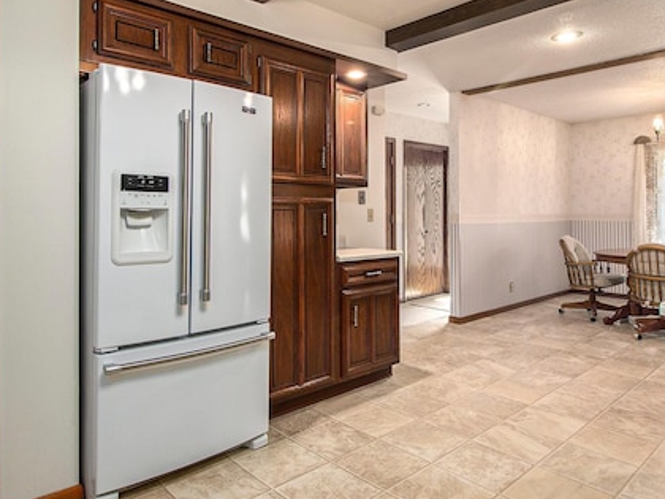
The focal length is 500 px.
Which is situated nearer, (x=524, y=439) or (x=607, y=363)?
(x=524, y=439)

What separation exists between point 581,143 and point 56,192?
7.08m

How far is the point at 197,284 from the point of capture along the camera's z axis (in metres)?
2.28

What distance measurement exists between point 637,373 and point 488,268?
213cm

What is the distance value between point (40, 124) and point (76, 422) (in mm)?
1237

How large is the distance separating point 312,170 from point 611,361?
2.89 metres

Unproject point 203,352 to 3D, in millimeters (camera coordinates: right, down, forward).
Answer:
(-578, 457, 2300)

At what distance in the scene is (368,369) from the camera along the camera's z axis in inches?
136

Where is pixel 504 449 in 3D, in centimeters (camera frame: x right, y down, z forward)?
(87, 100, 260)

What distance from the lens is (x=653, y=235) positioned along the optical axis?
21.5ft

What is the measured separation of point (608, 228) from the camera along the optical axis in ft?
22.7

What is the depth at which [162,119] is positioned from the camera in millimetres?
2128

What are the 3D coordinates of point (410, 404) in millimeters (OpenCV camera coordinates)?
(493, 962, 3197)

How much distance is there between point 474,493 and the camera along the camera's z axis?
7.21 ft

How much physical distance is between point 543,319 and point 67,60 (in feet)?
16.8

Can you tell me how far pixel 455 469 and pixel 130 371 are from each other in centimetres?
152

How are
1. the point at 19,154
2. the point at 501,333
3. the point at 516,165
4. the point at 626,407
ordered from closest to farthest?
the point at 19,154 < the point at 626,407 < the point at 501,333 < the point at 516,165

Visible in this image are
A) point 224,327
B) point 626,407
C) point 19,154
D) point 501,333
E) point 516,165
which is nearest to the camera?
point 19,154

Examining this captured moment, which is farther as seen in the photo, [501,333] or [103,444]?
[501,333]

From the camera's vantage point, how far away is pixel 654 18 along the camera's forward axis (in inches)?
129

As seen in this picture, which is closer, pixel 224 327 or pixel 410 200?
pixel 224 327

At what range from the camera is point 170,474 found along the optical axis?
2.36 metres

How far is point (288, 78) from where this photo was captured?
9.48ft
